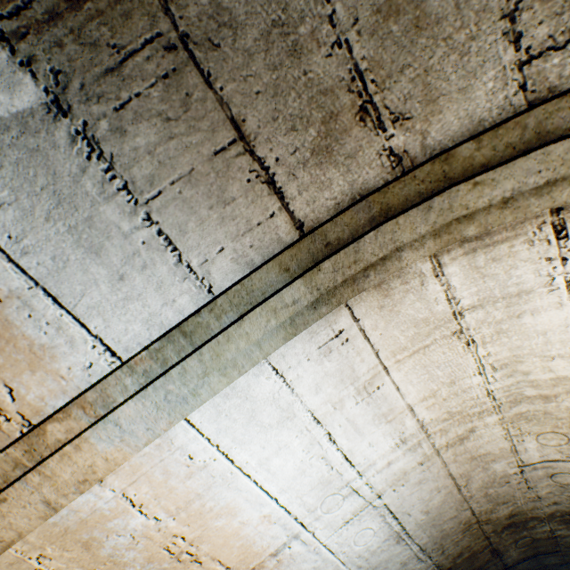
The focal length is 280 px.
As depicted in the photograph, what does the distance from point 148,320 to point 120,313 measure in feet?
0.25

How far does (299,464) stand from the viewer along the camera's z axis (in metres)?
1.14

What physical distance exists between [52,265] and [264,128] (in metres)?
0.66

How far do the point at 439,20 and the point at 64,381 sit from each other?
134cm

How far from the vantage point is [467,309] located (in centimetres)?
101

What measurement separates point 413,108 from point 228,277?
0.69m

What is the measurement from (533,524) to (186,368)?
2170mm

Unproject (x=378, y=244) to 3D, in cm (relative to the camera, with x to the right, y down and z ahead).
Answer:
(28, -12, 85)

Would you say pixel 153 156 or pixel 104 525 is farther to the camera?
pixel 104 525

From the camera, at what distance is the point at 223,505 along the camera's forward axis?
1096 millimetres

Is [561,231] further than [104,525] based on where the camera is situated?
No

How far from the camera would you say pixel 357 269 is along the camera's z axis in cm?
87

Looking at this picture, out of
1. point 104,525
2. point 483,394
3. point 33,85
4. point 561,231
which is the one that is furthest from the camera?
point 483,394

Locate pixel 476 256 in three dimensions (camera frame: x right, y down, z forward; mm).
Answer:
(614, -93, 916)

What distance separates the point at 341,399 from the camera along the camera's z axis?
43.6 inches

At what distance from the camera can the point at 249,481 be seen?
1099mm

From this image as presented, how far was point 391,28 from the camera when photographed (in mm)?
675

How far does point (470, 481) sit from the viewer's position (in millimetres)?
1425

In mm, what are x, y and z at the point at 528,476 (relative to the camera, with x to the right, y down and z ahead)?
(1214, 957, 1421)

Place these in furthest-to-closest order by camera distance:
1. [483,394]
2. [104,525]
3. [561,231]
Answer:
[483,394] > [104,525] > [561,231]

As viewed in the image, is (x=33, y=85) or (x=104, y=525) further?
(x=104, y=525)

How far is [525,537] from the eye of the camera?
1676 mm

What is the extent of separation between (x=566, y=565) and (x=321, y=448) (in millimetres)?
2082
